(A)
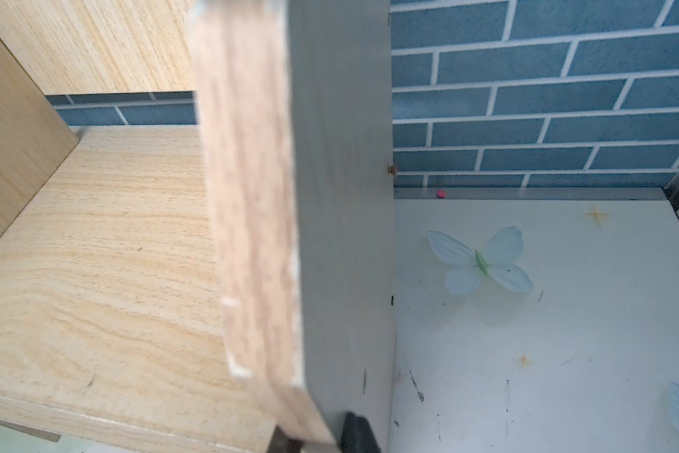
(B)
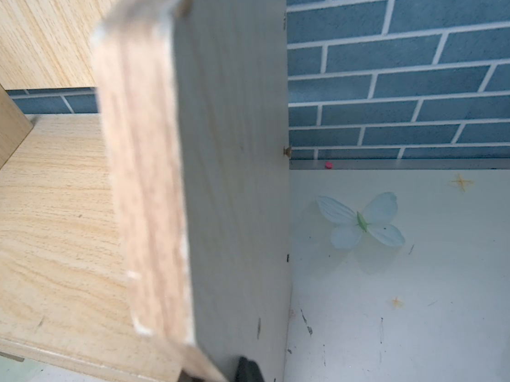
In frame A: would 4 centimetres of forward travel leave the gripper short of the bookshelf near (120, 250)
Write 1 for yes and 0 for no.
1
